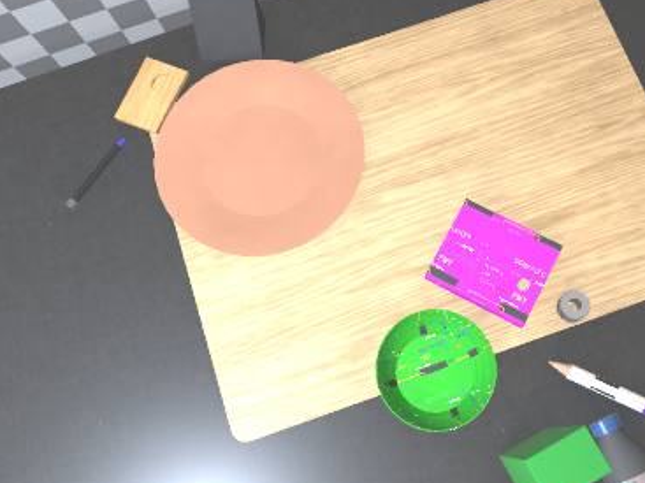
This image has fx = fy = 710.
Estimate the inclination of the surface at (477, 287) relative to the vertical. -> 90°
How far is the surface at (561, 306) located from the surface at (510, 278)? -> 2.5 inches
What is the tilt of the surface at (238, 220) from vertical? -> 73°
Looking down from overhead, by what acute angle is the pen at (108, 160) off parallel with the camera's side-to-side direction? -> 55°
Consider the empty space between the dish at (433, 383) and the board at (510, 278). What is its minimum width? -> 1.3 inches
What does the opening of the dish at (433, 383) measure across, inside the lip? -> 4.8 inches
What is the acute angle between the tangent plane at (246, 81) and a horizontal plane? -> 19°
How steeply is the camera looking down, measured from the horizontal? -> 73°
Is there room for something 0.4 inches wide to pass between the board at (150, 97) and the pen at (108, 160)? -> yes
